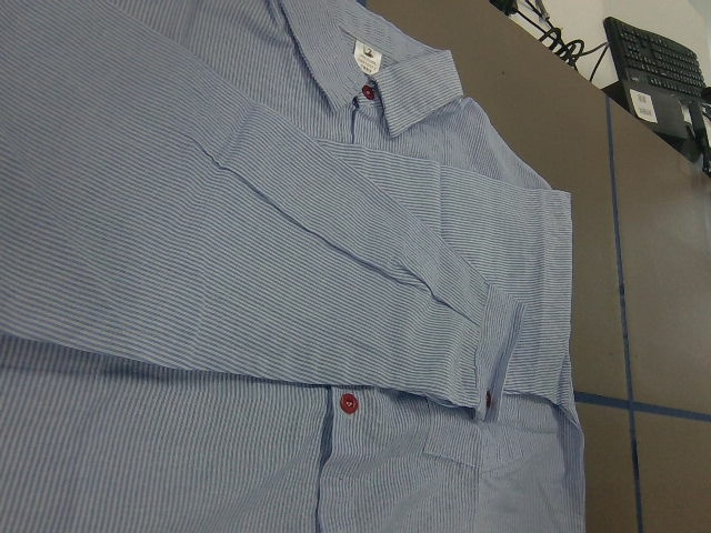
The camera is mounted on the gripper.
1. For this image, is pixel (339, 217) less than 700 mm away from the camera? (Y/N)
Y
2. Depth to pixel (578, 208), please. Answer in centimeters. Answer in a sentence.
Pixel (578, 208) lies at roughly 58.1 cm from the camera.
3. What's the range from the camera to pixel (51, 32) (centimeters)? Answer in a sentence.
Measured from the camera, pixel (51, 32) is 27.4 cm away.
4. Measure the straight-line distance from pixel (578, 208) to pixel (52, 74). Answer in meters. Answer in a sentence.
A straight line from pixel (578, 208) to pixel (52, 74) would be 0.514 m long.
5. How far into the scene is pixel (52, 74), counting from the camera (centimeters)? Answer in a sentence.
The camera is separated from pixel (52, 74) by 27.0 cm.
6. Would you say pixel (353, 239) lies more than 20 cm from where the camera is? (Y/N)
Y
